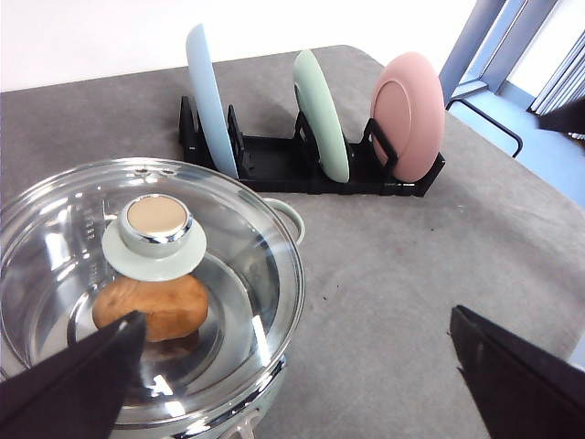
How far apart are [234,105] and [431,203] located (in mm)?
398

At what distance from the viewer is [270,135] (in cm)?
73.2

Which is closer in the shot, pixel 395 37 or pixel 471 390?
pixel 471 390

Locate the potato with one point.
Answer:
(152, 310)

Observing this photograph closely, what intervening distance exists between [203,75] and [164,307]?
0.259 meters

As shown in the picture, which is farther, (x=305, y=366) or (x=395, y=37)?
(x=395, y=37)

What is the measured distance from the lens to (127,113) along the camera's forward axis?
0.664 meters

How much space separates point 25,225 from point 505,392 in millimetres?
358

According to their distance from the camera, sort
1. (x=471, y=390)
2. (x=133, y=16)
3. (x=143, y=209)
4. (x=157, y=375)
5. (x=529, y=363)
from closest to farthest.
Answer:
(x=529, y=363) → (x=471, y=390) → (x=143, y=209) → (x=157, y=375) → (x=133, y=16)

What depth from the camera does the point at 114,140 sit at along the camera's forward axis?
615mm

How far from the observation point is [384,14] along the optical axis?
1.157 metres

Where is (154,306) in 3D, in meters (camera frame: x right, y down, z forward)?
(-0.125, 0.073, 0.347)

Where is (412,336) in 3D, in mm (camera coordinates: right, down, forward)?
(135, 146, 520)

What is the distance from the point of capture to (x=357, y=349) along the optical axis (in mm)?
486

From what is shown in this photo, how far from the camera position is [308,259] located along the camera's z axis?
560mm

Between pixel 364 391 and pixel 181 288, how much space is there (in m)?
0.232

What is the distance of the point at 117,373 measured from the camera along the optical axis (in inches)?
3.68

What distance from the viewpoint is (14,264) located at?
316 millimetres
